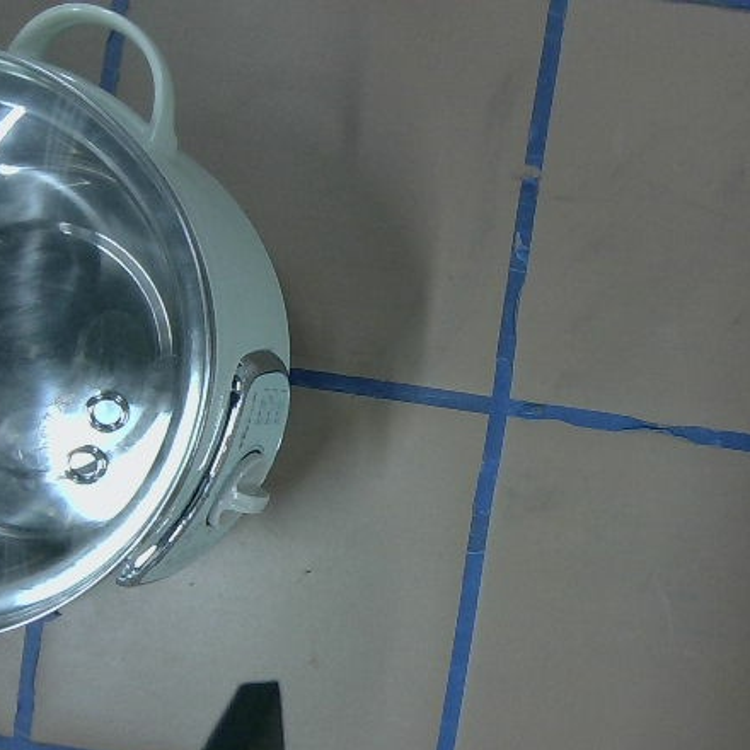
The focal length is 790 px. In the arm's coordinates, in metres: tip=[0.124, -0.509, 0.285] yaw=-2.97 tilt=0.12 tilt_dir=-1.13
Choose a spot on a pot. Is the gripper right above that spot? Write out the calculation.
Pot: at (101, 328)
Where the gripper would land: (498, 522)
Error right in the image: about -0.203 m
Error up in the image: about 0.109 m
Image right, in the arm's axes = (cos(yaw), sin(yaw)) = (cos(-2.97), sin(-2.97)) = (-0.985, -0.171)
Image up, in the arm's axes = (-sin(yaw), cos(yaw)) = (0.171, -0.985)
Move = error right * image right + error up * image up = -0.203 * (-0.985, -0.171) + 0.109 * (0.171, -0.985) = (0.219, -0.073) m
Target = tip + move = (0.124, -0.509) + (0.219, -0.073) = (0.343, -0.582) m
Length of the move = sqrt(0.219^2 + (-0.073)^2) = 0.231 m
Lined up (within 0.02 m)? 0.231 >= 0.02, so no
